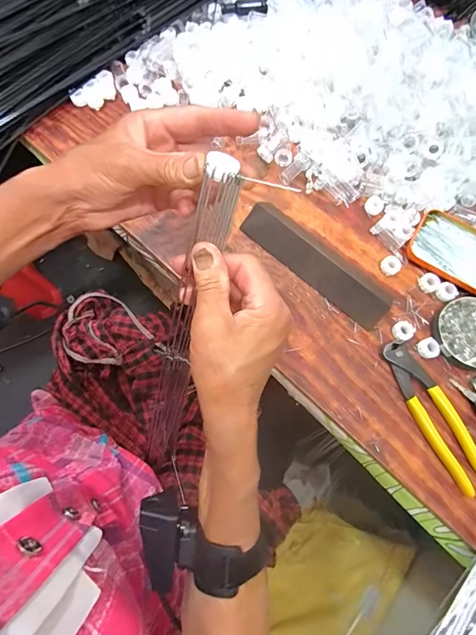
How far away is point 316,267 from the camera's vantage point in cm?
42.9

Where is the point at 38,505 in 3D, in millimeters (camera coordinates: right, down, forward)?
(-137, 129, 254)

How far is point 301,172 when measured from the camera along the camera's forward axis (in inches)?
18.70

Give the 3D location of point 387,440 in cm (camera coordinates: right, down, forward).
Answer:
(15.7, 12.9, 38.8)

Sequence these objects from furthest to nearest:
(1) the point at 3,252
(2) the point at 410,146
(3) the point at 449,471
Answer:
(2) the point at 410,146, (3) the point at 449,471, (1) the point at 3,252

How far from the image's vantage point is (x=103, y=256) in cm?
119.6

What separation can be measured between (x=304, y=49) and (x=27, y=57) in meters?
0.366

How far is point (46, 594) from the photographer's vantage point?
0.201 m

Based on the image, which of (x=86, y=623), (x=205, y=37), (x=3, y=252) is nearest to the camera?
(x=86, y=623)

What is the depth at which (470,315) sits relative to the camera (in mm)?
428

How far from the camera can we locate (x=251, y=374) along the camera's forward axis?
250mm

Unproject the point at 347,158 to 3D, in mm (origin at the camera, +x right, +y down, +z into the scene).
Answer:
(143, -208, 480)

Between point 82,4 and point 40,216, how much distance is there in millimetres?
395

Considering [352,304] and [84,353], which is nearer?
[352,304]

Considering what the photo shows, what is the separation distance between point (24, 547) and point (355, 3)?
2.350ft

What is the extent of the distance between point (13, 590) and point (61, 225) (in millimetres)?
234

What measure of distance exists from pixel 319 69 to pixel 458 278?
0.330 metres

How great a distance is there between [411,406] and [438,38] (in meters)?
0.512

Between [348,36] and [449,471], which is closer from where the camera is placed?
[449,471]

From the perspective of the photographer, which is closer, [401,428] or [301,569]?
[401,428]

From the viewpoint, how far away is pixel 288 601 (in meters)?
0.870

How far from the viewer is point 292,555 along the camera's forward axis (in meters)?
0.859

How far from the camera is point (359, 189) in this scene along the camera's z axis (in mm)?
472
